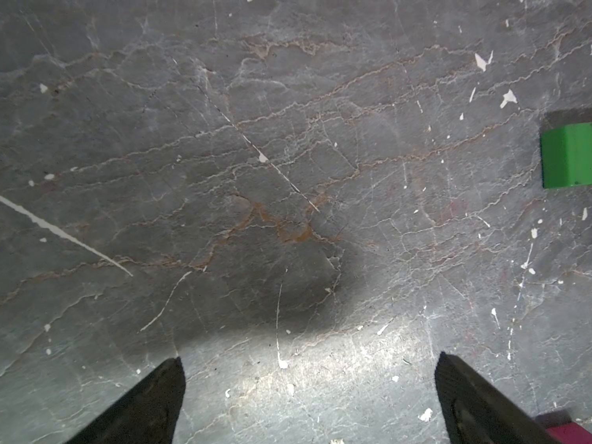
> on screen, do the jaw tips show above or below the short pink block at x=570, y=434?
above
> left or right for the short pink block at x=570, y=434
right
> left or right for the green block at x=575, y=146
right
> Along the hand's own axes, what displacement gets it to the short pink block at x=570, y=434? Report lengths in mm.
148 to the right; 80 down; 22 forward
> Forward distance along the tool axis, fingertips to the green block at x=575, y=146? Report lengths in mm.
78
